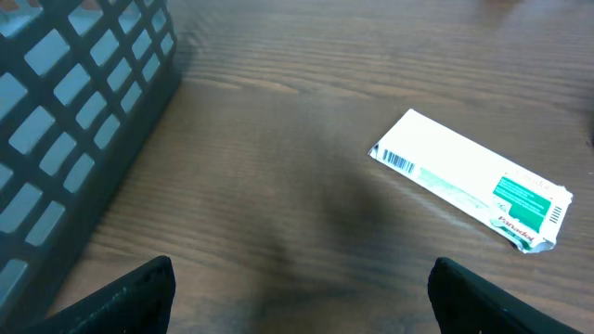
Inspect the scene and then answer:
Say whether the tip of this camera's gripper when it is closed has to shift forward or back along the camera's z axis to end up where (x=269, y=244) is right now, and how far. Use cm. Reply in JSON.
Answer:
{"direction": "forward", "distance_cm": 12.5}

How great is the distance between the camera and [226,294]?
203 mm

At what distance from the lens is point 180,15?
1.286 ft

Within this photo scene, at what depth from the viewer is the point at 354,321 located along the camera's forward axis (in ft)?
0.624

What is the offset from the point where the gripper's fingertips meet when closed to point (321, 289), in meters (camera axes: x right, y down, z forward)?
(0.016, 0.048, 0.106)

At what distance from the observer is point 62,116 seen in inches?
6.95

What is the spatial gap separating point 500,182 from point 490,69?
0.159m

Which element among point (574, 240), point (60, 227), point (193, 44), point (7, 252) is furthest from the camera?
point (193, 44)

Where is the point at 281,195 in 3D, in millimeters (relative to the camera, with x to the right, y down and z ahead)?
(-14, 22, 241)

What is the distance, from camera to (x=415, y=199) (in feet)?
0.765

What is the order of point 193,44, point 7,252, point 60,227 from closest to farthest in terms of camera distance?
1. point 7,252
2. point 60,227
3. point 193,44

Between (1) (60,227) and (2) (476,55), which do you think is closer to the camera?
(1) (60,227)

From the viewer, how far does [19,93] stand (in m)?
0.150

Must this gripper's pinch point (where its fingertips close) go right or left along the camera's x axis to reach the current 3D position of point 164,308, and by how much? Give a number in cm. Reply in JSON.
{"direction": "left", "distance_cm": 4.2}

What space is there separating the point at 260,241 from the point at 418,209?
12.1 centimetres

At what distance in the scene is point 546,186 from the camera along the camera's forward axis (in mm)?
209

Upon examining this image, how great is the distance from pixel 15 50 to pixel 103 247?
0.462ft

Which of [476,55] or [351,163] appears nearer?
[351,163]

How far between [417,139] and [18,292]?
275 millimetres

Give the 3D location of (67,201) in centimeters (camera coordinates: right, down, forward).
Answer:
(-14.9, 2.2, 19.1)

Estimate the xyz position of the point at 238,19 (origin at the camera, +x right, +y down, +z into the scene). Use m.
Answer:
(-0.078, -0.187, 0.379)

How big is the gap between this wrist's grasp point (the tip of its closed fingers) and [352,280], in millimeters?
122

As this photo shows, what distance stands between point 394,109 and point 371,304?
6.94 inches

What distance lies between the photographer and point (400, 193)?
0.237 m

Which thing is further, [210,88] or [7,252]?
[210,88]

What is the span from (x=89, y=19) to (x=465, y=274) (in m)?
0.235

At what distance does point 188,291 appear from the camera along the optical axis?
20.4 centimetres
